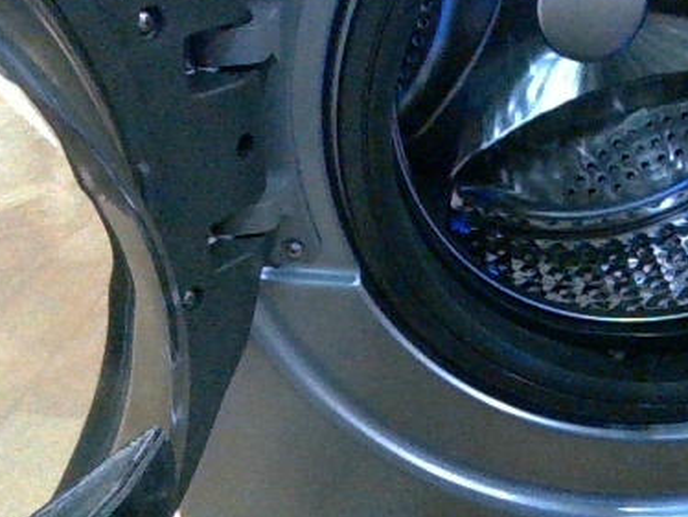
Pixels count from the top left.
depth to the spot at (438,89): 786 millimetres
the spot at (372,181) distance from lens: 391 millimetres
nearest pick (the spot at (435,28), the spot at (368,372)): the spot at (368,372)
